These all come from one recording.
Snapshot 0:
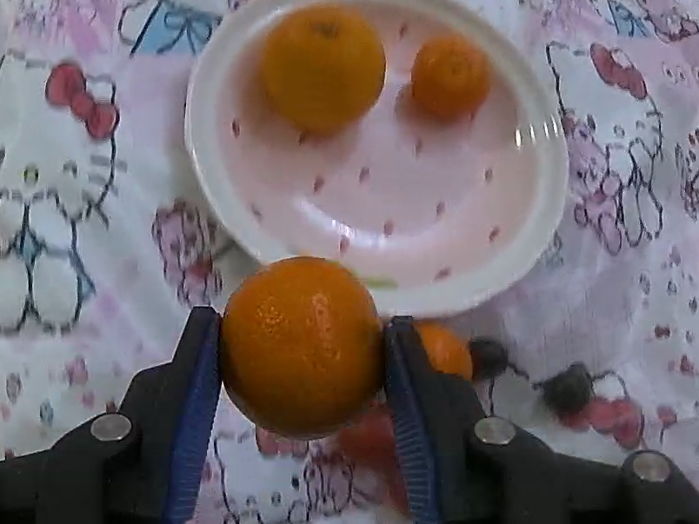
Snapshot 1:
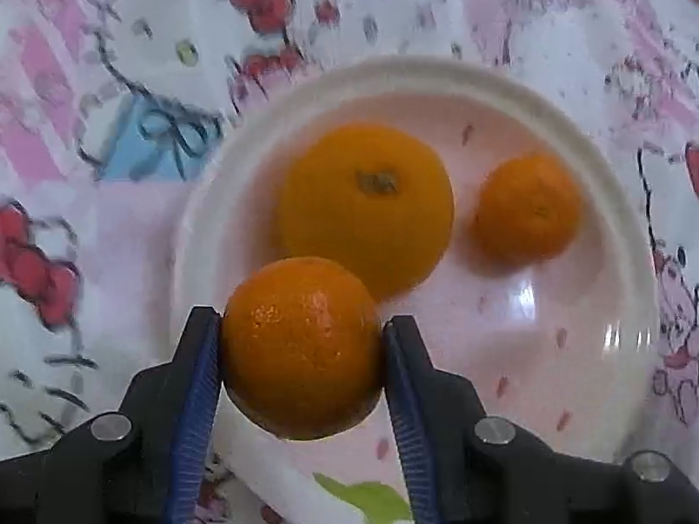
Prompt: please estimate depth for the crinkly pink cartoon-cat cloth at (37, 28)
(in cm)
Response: Estimated at 20.5 centimetres.

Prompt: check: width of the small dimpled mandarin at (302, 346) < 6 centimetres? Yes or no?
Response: yes

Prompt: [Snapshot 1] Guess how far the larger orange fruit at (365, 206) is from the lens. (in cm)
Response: Depth: 16.6 centimetres.

